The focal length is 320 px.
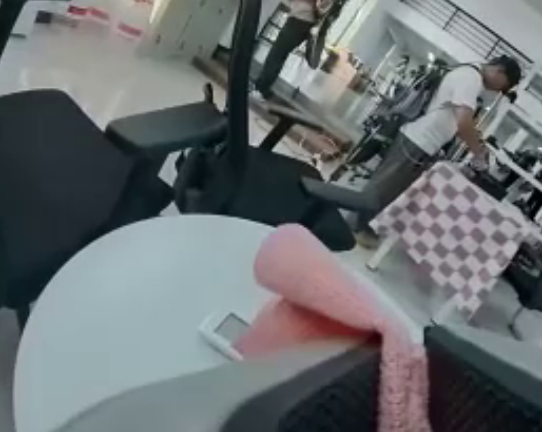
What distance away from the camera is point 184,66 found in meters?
3.241

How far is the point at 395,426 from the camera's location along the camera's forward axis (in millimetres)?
93

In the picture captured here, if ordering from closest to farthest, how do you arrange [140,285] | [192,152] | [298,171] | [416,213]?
[140,285], [192,152], [298,171], [416,213]

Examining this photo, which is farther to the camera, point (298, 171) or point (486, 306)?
point (486, 306)

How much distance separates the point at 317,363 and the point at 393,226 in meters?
1.734

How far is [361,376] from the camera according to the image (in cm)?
8.8

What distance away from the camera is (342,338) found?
0.103 meters

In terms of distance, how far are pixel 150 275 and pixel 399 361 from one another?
32.6 centimetres

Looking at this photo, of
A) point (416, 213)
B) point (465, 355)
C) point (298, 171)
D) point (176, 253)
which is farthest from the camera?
point (416, 213)

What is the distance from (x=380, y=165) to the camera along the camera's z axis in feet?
5.583

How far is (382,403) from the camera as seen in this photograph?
94mm

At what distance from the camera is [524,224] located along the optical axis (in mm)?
1212

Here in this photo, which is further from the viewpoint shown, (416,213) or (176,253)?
(416,213)

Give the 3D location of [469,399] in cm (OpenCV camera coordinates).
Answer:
(4.9, 5.4, 7.2)

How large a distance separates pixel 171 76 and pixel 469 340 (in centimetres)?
324.1

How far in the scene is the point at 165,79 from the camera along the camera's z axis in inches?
110.63

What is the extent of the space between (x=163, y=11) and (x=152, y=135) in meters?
2.764

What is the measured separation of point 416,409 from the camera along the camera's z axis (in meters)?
0.093

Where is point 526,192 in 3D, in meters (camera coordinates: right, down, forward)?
(2.352, -0.172, 2.330)

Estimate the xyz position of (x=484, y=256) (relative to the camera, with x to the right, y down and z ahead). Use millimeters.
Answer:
(1042, 236, 1361)

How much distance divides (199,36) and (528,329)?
4.055m

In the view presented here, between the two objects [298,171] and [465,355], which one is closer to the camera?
[465,355]

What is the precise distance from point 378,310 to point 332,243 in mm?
950
